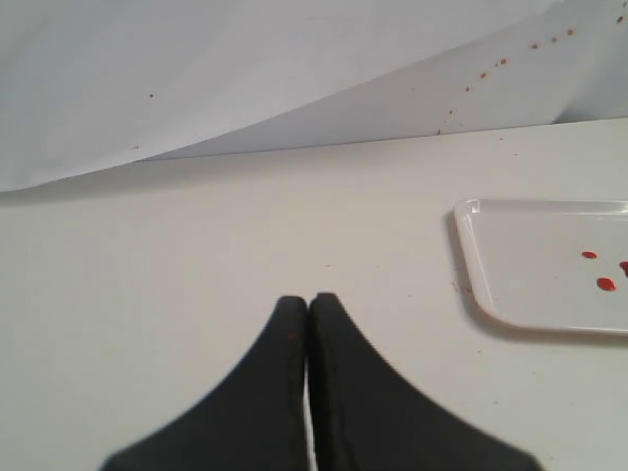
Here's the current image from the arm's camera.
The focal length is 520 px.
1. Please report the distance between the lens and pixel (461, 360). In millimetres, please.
372
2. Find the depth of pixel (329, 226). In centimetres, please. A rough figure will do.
52
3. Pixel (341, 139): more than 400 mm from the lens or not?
Yes.
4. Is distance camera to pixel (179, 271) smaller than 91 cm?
Yes.
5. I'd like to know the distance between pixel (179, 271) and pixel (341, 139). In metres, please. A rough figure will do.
0.31
